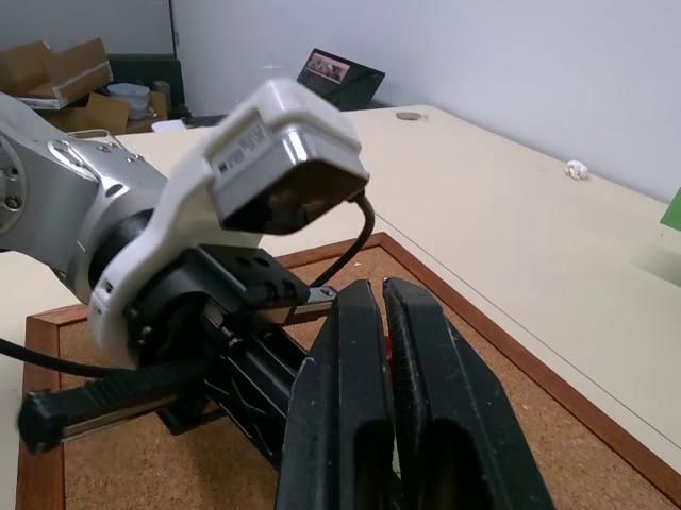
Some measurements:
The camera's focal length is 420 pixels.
Find the real distance, not the image one, between the point at (438, 114) and the point at (558, 413). Use cm. around 74.1 cm
Let me know the depth of the point at (429, 243). Use cm. around 42.7 cm
More than 50 cm between the camera and the point at (558, 413)? Reply YES or NO. NO
Is the point at (438, 114) less than 40 cm from the camera? Reply YES or NO. NO
